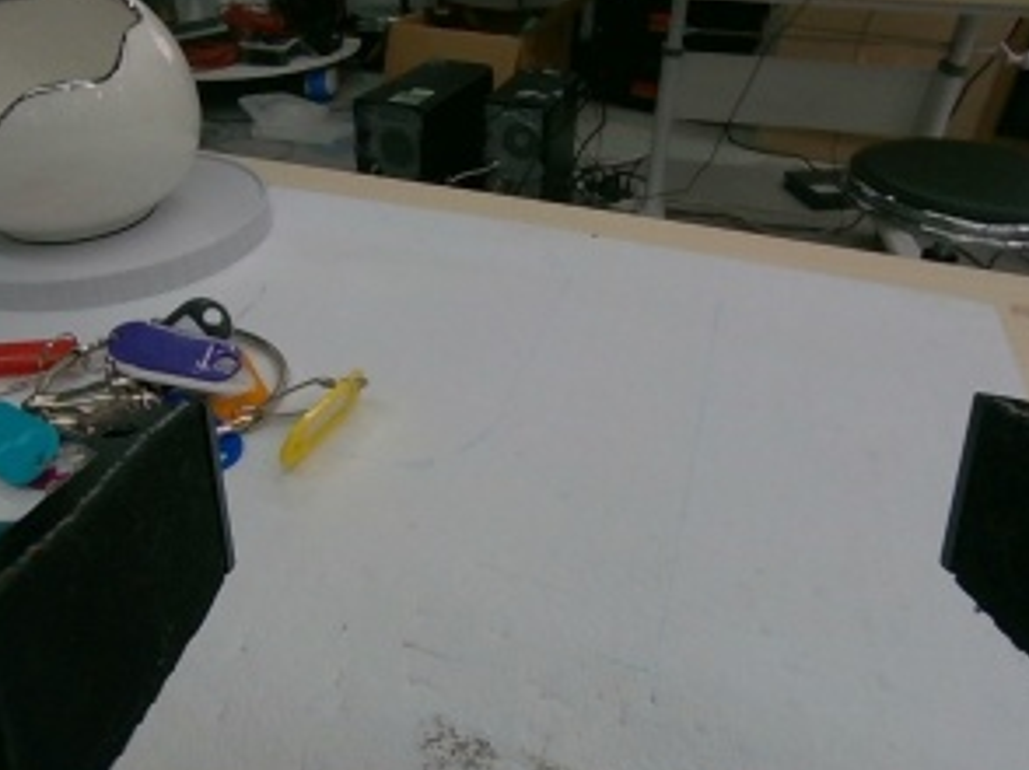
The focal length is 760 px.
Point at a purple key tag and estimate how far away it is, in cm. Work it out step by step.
Position in the image: (162, 355)
Edge pixels: (108, 341), (247, 376)
Size in the image = sqrt((247 - 108)**2 + (376 - 341)**2) = 143 px
Actual size ~ 4.9 cm
Distance = focal length * actual size / size in the image = 760 * 4.9 / 143 = 26.0 cm
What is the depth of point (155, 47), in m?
0.338
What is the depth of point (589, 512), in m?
0.242
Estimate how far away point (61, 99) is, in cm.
30.4
